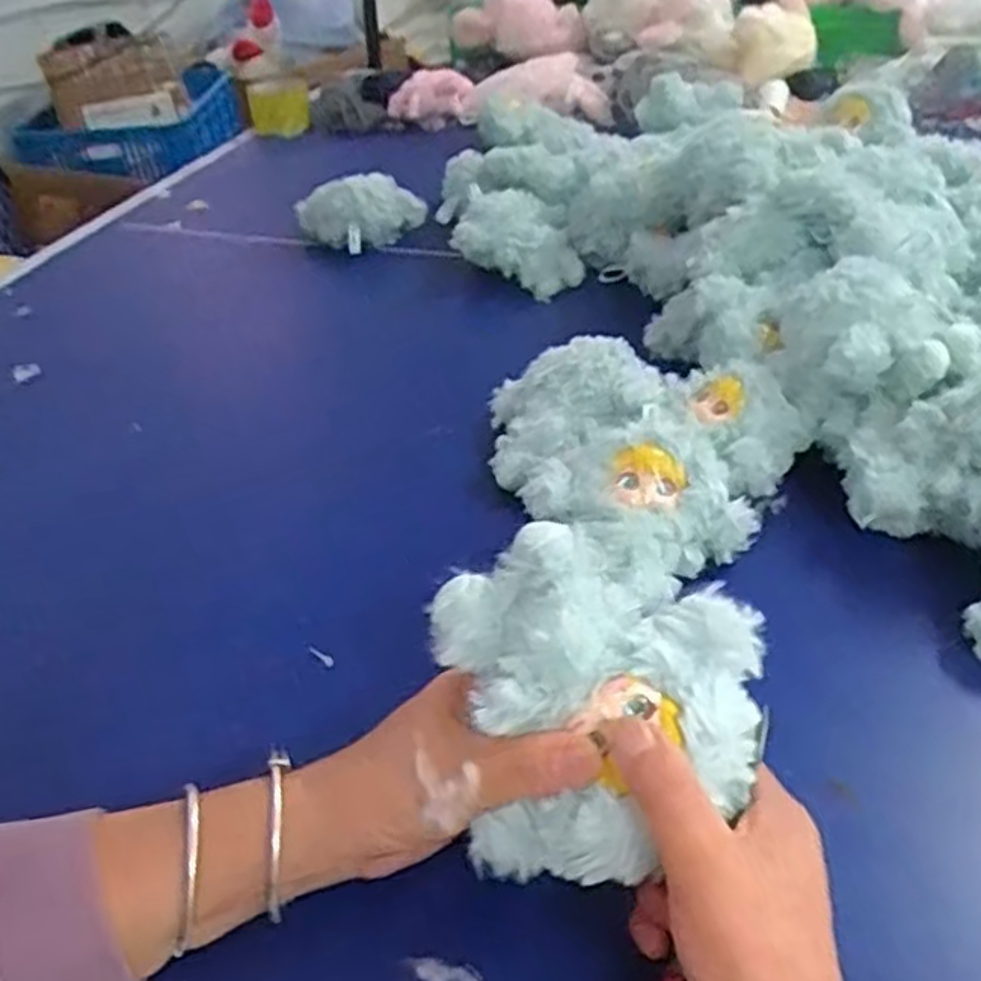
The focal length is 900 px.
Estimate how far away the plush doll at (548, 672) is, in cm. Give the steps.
Edges: (581, 527), (581, 886)
Real size ≈ 14.0 cm
Apparent size = 886 - 527 = 359 px
Distance from the camera = focal length * real size / apparent size = 900 * 14.0 / 359 = 35.1 cm
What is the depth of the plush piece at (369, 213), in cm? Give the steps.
Edges: (303, 233), (423, 200)
Real size ≈ 13.3 cm
Apparent size = sqrt((423 - 303)^2 + (233 - 200)^2) = 124 px
Distance from the camera = focal length * real size / apparent size = 900 * 13.3 / 124 = 96.5 cm
